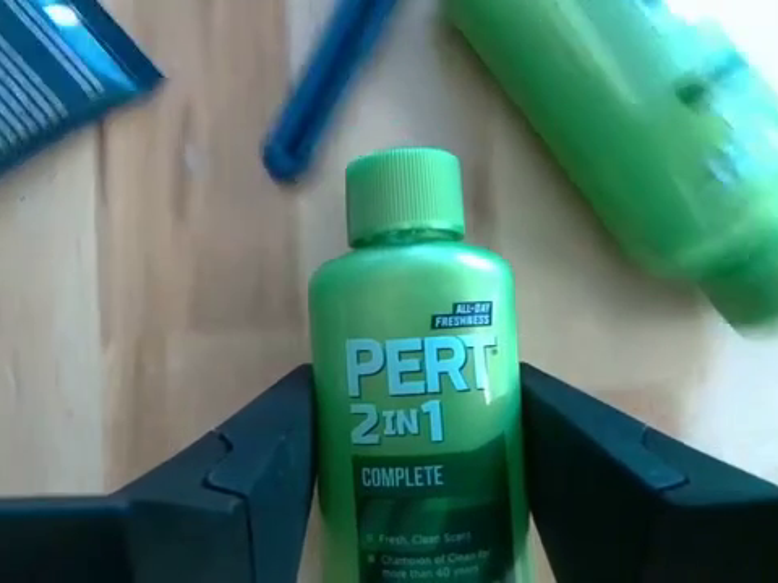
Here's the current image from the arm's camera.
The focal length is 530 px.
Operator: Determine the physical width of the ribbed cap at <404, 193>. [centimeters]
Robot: Roughly 1.4 centimeters.
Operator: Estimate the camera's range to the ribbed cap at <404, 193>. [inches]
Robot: Roughly 3.5 inches.
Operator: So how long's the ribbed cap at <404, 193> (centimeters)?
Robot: Roughly 2.0 centimeters.
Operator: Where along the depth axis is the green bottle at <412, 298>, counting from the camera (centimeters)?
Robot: Roughly 8.2 centimeters.
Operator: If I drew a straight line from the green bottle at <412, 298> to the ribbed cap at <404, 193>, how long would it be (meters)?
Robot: Roughly 0.019 meters.
